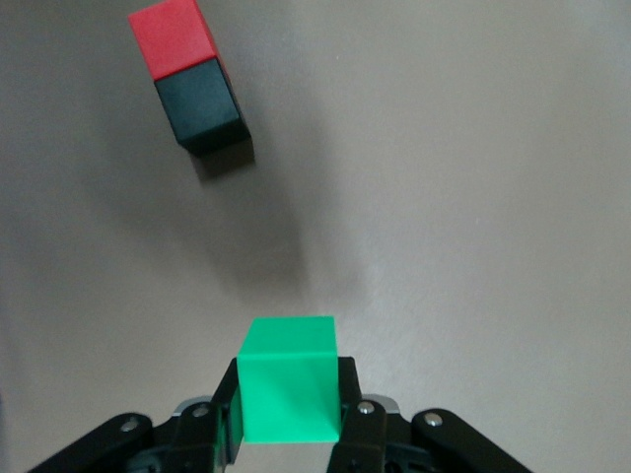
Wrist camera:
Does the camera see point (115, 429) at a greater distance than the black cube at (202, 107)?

no

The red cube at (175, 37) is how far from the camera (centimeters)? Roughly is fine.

about 19 centimeters

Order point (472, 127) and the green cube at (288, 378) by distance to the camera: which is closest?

the green cube at (288, 378)

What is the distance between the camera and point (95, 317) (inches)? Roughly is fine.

about 9 inches

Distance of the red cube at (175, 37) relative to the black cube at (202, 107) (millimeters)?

about 37 millimeters

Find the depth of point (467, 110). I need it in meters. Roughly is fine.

about 0.23 meters

